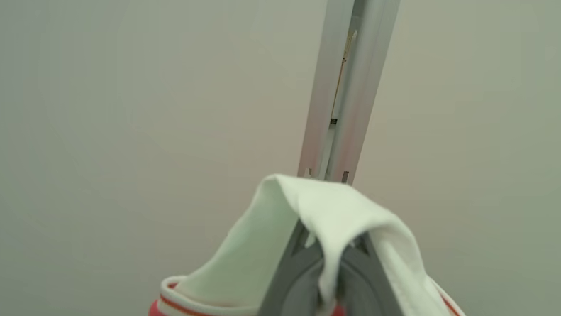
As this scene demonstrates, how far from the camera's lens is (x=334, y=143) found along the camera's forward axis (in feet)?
1.410

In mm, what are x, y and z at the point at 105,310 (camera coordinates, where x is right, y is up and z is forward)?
(-216, -189, 433)

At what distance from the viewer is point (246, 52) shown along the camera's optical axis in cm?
37.0

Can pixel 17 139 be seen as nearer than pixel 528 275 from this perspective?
Yes

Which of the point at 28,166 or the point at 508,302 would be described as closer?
the point at 28,166

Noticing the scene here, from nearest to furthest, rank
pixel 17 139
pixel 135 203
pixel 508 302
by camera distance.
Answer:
pixel 17 139 < pixel 135 203 < pixel 508 302

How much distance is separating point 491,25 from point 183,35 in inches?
14.83

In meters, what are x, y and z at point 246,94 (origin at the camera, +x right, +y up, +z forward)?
(-0.034, 0.068, 0.384)

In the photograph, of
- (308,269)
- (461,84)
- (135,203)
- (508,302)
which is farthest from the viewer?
(508,302)

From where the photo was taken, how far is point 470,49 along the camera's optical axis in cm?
43.0

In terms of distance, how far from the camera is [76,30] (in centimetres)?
33.1

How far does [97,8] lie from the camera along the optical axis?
329 mm

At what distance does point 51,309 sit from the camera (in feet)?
1.367

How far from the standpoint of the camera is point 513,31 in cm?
43.5

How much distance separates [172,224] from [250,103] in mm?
168

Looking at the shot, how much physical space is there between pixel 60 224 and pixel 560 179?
76.4 centimetres

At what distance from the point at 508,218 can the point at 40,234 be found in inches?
27.01

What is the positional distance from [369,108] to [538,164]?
1.154ft

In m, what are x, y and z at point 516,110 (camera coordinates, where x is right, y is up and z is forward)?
(0.356, 0.074, 0.483)

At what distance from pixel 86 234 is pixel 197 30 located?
9.91 inches

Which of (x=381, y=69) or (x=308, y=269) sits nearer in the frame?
(x=308, y=269)

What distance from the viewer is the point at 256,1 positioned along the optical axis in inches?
14.06

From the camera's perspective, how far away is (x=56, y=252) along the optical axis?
395mm
